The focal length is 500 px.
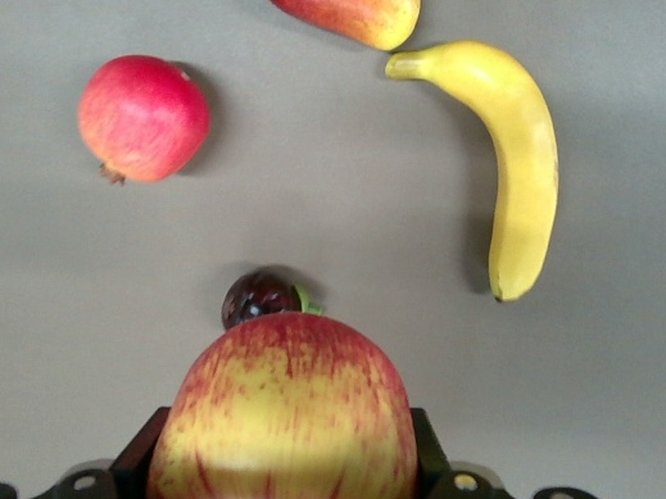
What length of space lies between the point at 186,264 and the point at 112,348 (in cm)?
10.8

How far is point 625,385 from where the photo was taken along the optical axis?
414mm

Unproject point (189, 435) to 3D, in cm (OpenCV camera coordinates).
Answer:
(-3.2, 4.1, 10.9)

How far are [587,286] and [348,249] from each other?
187mm

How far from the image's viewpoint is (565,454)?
1.441 feet

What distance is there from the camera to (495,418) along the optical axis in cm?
43.0

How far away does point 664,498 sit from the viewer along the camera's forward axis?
1.479ft

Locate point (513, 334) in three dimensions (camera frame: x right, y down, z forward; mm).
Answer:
(146, 68, 402)

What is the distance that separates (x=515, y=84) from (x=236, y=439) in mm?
279

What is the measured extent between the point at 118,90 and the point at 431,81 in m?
0.194

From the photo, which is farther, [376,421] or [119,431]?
[119,431]

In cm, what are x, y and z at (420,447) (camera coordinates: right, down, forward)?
(2.3, 5.1, 12.9)

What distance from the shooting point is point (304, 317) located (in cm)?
13.9

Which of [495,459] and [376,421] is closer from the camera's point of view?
[376,421]

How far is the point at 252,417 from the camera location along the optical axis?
10.6cm

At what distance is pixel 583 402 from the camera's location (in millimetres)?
421

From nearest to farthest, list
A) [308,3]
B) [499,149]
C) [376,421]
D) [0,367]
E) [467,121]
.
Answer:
[376,421], [308,3], [499,149], [467,121], [0,367]

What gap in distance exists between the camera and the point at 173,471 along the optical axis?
0.353 feet

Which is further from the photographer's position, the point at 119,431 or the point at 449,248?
the point at 119,431

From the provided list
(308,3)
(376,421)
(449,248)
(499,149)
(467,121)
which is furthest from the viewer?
(449,248)

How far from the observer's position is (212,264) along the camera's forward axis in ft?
1.290

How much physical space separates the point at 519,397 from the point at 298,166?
0.267 m
